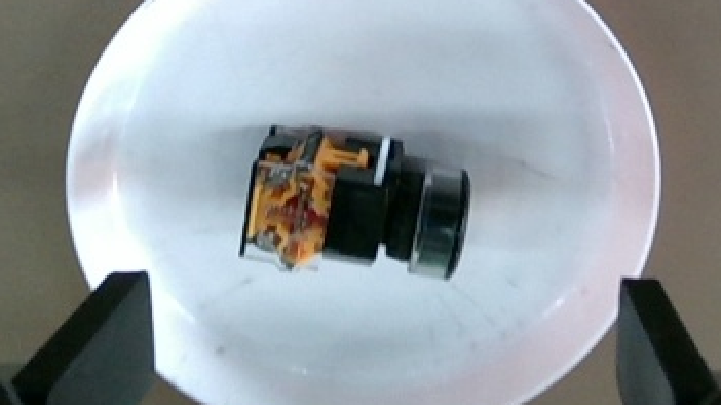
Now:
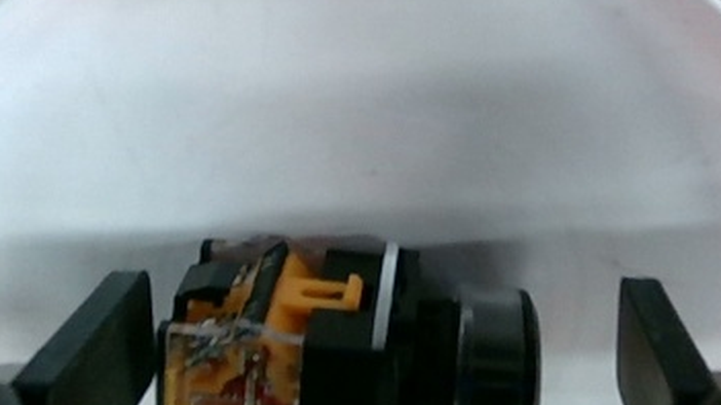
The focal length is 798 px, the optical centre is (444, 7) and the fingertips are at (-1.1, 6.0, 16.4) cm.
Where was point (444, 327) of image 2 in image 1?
[414, 184]
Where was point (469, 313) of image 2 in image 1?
[429, 180]
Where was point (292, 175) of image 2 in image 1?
[330, 88]
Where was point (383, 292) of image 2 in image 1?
[380, 160]
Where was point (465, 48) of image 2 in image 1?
[440, 20]
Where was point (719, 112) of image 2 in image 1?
[588, 72]
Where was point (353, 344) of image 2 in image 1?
[363, 181]
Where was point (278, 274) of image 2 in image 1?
[318, 145]
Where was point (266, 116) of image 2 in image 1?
[318, 51]
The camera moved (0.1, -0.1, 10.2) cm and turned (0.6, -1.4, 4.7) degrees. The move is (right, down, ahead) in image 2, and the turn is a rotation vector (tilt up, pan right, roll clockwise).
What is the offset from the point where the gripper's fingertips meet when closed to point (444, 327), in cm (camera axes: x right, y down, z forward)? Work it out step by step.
In image 1: (414, 184)
Lens distortion: small
Corrected for the turn = (414, 184) rotated by (-0.6, 1.4, -4.7) degrees = (448, 194)
Parallax in y = 194 - 327 = -133 px
Pixels from centre = 194 - 7 = 187 px
Depth = (focal length · move down - pixels from centre · move ahead) / parallax = (798 · (-0.1) - 187 · 10.2) / (-133) = (-79.8 - 1907.4) / (-133) = -1987.2 / (-133) = 14.9 cm
Right of the camera = (x - centre x) · depth / focal length = (444 - 444) · 14.9 / 798 = 0.0 cm
Down from the camera = (y - centre y) · depth / focal length = (327 - 7) · 14.9 / 798 = 6.0 cm
From the fingertips = (right, down, depth) - fingertips = (0.0, 6.0, 14.9) - (-1.1, 6.0, 16.4) = (1.1, 0.0, -1.5) cm
If I closed now, would that point be between the fingertips? yes
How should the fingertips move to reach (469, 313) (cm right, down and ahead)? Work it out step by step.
In image 1: (429, 180)
Lens distortion: small
Corrected for the turn = (429, 180) rotated by (-0.6, 1.4, -4.7) degrees = (463, 189)
Parallax in y = 189 - 313 = -124 px
Pixels from centre = 189 - 7 = 182 px
Depth = (focal length · move down - pixels from centre · move ahead) / parallax = (798 · (-0.1) - 182 · 10.2) / (-124) = (-79.8 - 1856.4) / (-124) = -1936.2 / (-124) = 15.6 cm
Right of the camera = (x - centre x) · depth / focal length = (469 - 444) · 15.6 / 798 = 0.5 cm
Down from the camera = (y - centre y) · depth / focal length = (313 - 7) · 15.6 / 798 = 6.0 cm
From the fingertips = (right, down, depth) - fingertips = (0.5, 6.0, 15.6) - (-1.1, 6.0, 16.4) = (1.6, 0.0, -0.8) cm
If I closed now, would that point be between the fingertips? yes
